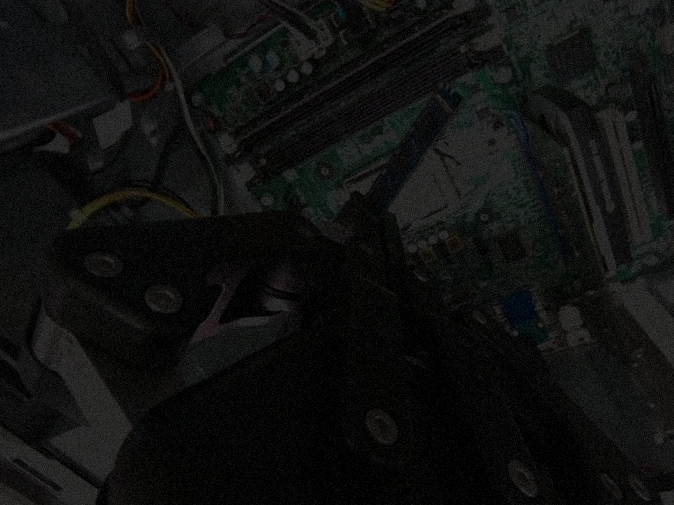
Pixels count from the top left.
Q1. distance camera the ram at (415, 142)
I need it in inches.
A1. 6.4

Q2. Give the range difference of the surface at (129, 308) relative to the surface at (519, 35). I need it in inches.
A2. -5.7

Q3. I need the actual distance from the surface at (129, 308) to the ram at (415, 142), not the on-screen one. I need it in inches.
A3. 4.9

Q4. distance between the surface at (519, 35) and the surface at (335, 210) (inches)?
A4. 5.6

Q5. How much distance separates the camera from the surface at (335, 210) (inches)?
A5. 10.8

